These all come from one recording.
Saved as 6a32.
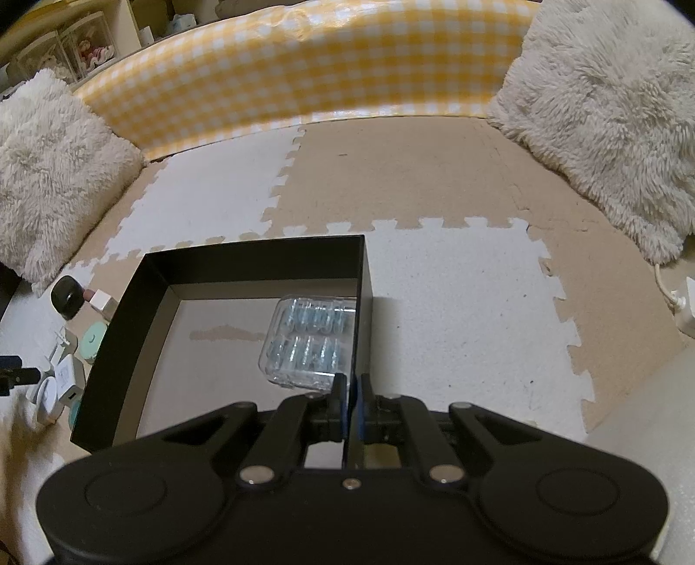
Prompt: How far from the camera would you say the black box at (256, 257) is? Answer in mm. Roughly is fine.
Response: 242

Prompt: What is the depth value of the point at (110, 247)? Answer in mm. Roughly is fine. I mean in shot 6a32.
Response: 388

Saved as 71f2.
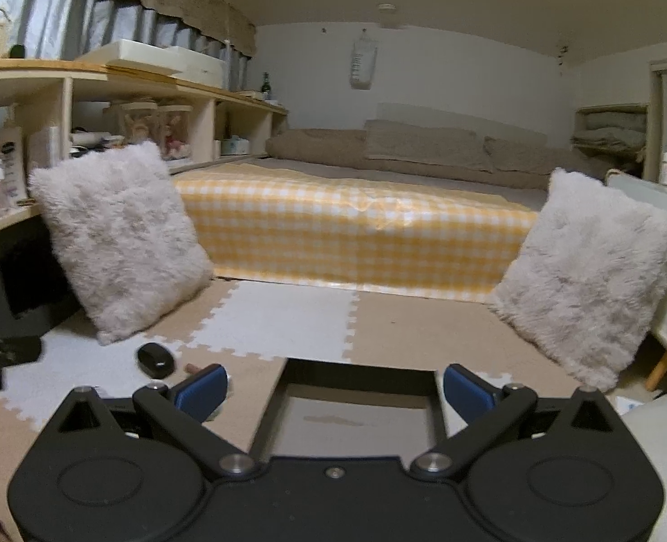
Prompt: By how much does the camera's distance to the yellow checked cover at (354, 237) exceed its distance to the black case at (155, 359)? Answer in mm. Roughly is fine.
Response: 268

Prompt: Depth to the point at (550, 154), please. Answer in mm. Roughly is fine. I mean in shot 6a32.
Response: 332

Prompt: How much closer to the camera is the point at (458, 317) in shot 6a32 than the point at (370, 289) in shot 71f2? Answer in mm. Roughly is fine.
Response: 547

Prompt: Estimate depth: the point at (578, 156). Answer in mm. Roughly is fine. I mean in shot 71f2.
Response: 1726

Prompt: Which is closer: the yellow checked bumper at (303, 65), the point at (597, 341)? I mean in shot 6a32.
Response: point at (597, 341)

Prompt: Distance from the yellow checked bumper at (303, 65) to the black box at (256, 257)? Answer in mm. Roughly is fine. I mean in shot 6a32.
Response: 367

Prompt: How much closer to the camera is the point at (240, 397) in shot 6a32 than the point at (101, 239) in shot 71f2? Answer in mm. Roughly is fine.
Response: 272

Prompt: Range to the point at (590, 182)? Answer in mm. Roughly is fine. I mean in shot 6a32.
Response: 290

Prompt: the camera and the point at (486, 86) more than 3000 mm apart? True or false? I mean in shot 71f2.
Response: false

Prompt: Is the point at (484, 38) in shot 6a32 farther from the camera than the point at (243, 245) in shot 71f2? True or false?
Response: false

